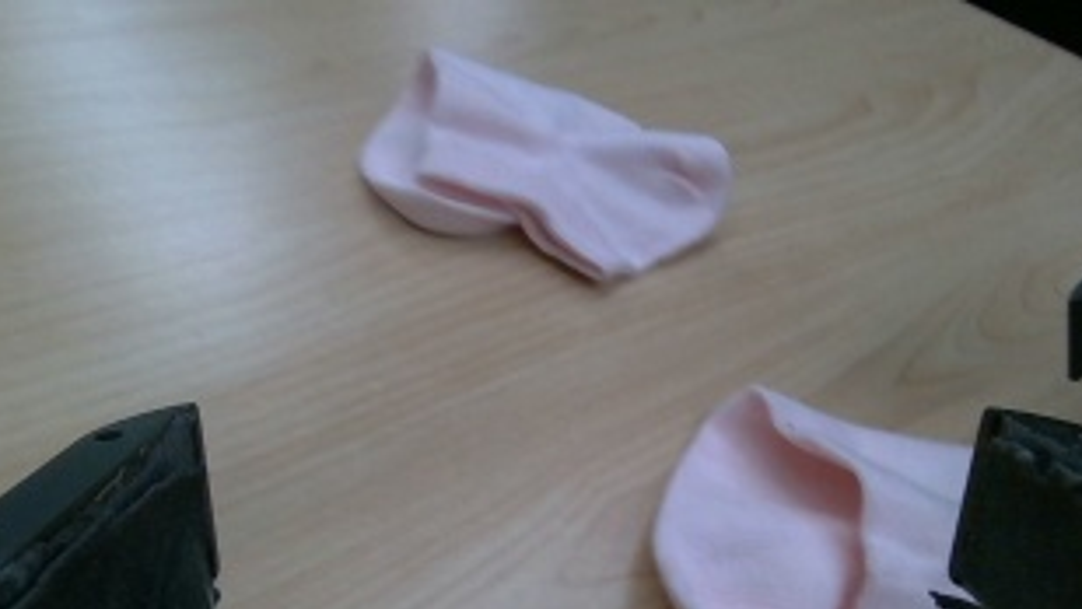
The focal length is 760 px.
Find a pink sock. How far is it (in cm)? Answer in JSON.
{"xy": [495, 152], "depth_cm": 23.1}
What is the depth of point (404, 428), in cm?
17.6
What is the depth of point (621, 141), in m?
0.241
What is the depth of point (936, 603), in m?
0.156
